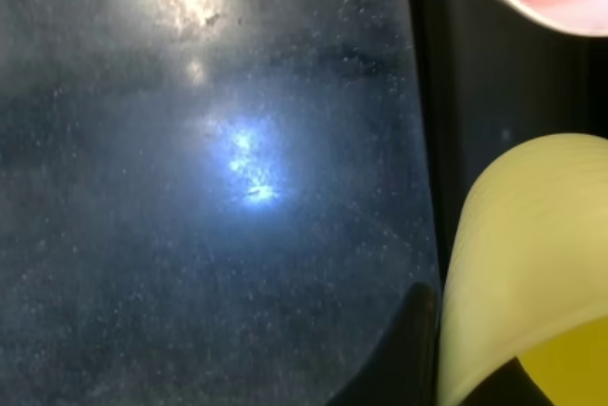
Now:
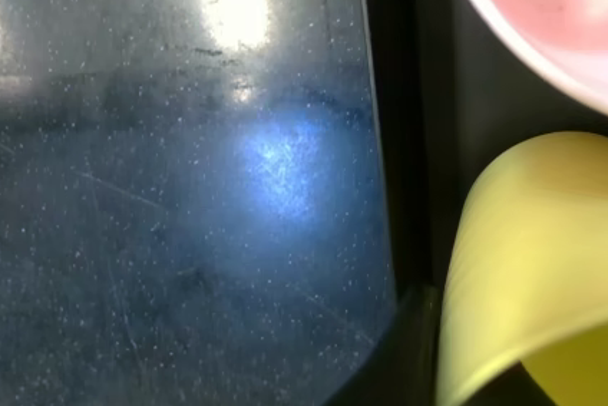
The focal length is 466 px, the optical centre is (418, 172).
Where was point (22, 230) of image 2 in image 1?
[121, 170]
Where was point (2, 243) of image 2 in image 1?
[104, 181]
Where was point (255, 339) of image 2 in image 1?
[303, 243]
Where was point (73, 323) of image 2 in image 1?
[161, 242]
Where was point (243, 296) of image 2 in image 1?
[293, 210]
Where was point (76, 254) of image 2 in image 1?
[163, 187]
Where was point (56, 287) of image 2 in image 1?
[147, 214]
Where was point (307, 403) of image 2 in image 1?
on the gripper
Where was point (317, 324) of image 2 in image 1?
[350, 229]
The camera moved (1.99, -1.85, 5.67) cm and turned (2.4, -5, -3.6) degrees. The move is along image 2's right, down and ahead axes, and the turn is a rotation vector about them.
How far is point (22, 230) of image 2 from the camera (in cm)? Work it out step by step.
In image 1: (121, 170)
Lens distortion: small
Corrected for the turn = (121, 170) rotated by (-2.4, 5, 3.6) degrees = (175, 173)
Parallax in x = 175 − 22 = 153 px
Pixels from centre = 175 − 418 = -243 px
Depth = (focal length × move right − pixels from centre × move ahead) / parallax = (466 × 1.99 − (-243) × 5.67) / 153 = (927.34 − (-1377.81)) / 153 = 2305.15 / 153 = 15.1 cm
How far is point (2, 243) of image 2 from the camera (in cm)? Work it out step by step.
In image 1: (104, 181)
Lens distortion: small
Corrected for the turn = (104, 181) rotated by (-2.4, 5, 3.6) degrees = (159, 182)
Parallax in x = 159 − 2 = 157 px
Pixels from centre = 159 − 418 = -259 px
Depth = (focal length × move right − pixels from centre × move ahead) / parallax = (466 × 1.99 − (-259) × 5.67) / 157 = (927.34 − (-1468.53)) / 157 = 2395.87 / 157 = 15.3 cm
